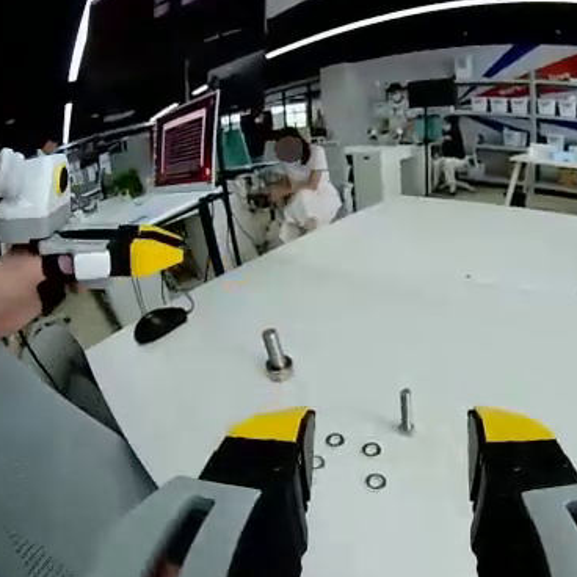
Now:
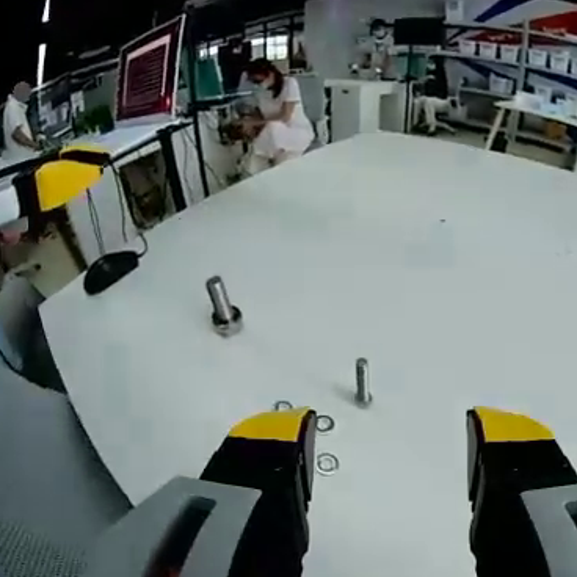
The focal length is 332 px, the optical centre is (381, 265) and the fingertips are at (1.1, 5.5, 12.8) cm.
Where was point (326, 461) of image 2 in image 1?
[375, 480]
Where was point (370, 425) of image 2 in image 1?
[414, 451]
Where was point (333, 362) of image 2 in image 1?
[378, 396]
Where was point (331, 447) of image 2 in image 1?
[379, 469]
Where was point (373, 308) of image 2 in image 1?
[411, 350]
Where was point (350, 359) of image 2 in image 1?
[395, 391]
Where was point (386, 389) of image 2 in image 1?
[431, 419]
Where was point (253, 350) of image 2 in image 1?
[303, 392]
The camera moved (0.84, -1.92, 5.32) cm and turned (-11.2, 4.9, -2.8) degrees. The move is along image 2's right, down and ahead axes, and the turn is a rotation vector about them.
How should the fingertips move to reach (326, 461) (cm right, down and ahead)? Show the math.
In image 1: (375, 480)
Lens distortion: too large to triangulate
Depth ~ 23.7 cm
Right of the camera ~ -4.6 cm
Down from the camera ~ 16.2 cm
Offset = (right, down, depth) - fingertips = (-4.6, 16.2, 23.7) - (1.1, 5.5, 12.8) = (-5.7, 10.7, 10.9) cm
Would closing now pinch that exact spot? no
